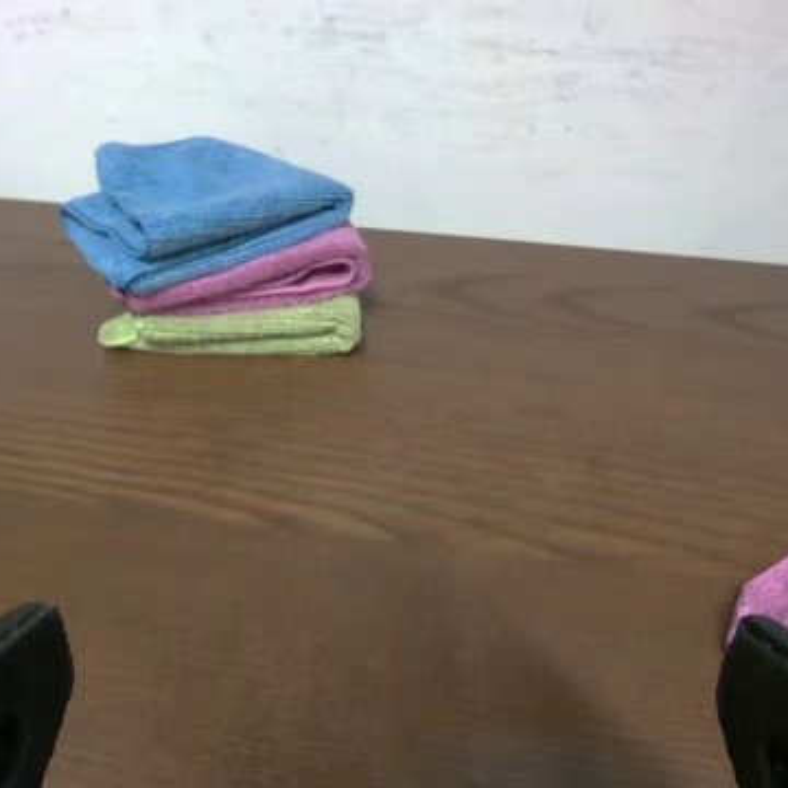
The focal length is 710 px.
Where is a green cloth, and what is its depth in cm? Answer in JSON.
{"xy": [314, 329], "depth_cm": 43.2}
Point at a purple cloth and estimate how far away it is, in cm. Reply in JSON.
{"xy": [314, 272], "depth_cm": 44.9}
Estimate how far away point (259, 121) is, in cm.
61.0
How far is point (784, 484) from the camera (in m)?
0.359
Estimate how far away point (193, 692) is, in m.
0.254
